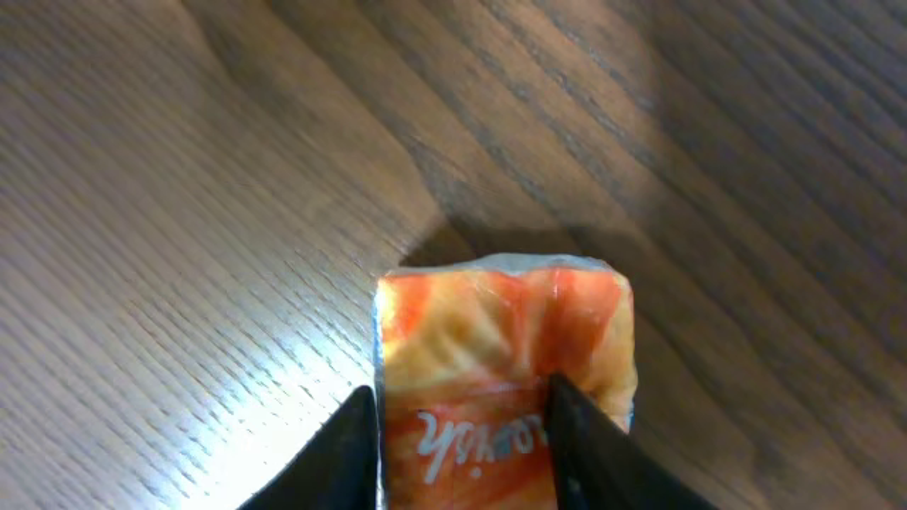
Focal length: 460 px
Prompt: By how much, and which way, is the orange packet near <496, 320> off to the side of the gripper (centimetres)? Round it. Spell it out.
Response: Right by one centimetre

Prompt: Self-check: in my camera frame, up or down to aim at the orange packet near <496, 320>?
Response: Up

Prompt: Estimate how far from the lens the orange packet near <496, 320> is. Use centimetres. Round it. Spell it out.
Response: Eight centimetres

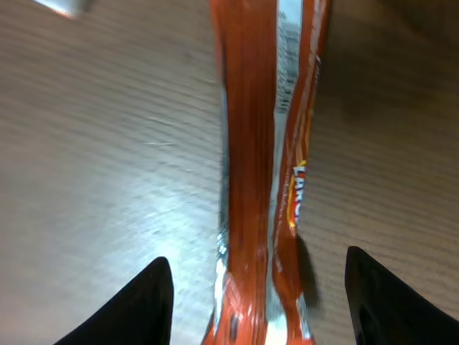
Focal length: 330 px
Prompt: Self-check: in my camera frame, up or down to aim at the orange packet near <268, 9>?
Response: Up

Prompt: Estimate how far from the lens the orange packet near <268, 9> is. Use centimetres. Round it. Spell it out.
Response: Twelve centimetres

